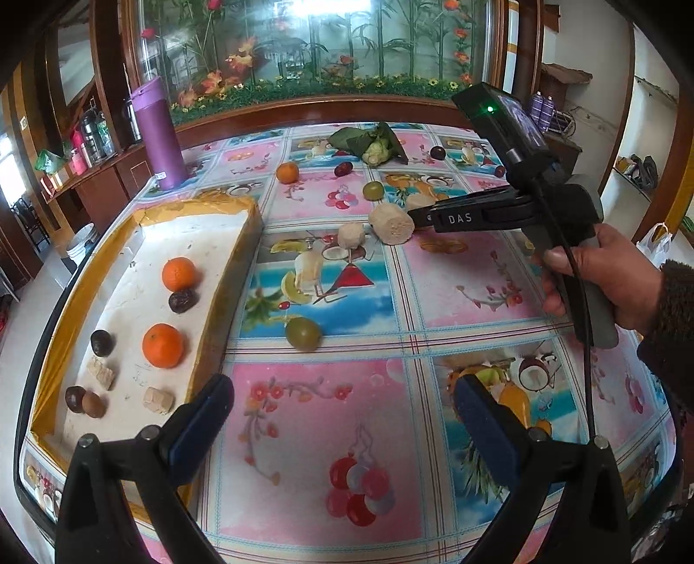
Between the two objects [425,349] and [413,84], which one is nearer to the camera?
[425,349]

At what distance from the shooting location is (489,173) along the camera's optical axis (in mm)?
382

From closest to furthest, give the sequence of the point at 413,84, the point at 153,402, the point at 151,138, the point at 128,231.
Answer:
the point at 153,402 → the point at 128,231 → the point at 151,138 → the point at 413,84

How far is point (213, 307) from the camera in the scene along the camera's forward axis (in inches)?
6.41

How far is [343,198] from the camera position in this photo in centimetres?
31.1

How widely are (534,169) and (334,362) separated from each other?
18.1 centimetres

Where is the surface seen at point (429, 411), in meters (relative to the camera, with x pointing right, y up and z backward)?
(0.056, -0.073, -0.156)

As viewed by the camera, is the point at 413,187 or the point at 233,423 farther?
the point at 413,187

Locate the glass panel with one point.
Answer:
(312, 48)

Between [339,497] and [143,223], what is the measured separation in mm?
352

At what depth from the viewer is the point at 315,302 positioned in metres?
0.215

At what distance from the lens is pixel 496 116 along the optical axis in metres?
0.116

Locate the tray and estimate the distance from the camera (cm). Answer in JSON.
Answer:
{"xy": [226, 278], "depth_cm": 18.2}

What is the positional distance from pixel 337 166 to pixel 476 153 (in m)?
0.295

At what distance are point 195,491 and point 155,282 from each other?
210 mm

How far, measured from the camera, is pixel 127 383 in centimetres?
16.3

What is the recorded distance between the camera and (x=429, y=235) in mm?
264

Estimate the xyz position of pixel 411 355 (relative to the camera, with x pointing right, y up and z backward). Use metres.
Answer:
(0.049, -0.040, -0.182)

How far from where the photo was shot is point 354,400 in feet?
0.537
